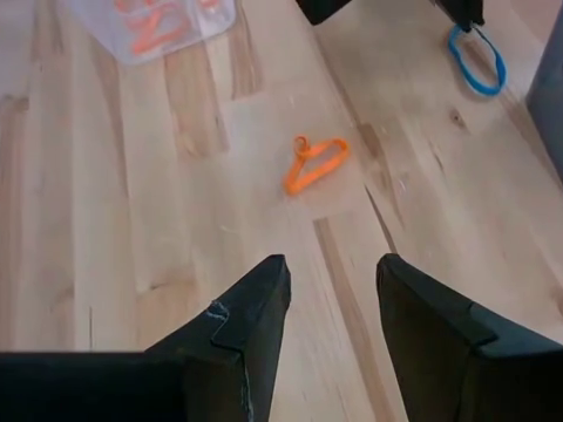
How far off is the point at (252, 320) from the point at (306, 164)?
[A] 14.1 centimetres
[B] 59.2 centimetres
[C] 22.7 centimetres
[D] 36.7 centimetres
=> C
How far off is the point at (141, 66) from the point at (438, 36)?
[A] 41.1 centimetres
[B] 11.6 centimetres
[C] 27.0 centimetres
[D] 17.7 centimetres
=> C
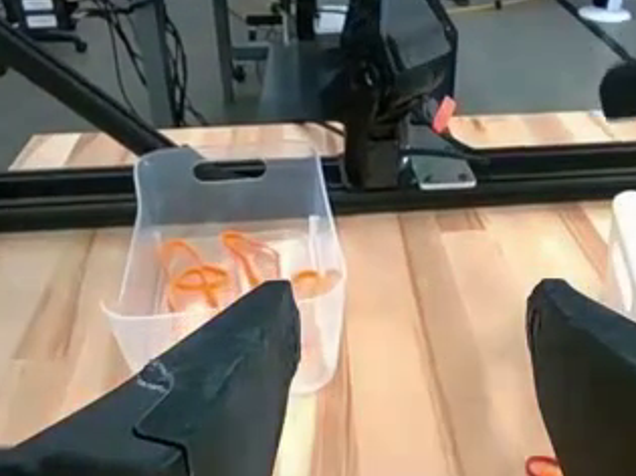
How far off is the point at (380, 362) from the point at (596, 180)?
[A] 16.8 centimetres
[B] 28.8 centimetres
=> B
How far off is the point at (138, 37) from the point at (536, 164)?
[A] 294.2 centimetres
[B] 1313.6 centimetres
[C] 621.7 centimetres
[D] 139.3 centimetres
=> D
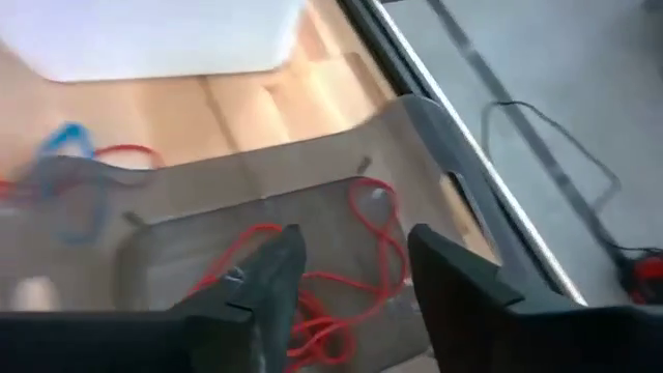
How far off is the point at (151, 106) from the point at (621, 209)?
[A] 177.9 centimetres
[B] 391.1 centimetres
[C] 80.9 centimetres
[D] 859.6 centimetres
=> A
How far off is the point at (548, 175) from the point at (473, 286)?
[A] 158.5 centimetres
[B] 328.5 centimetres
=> A
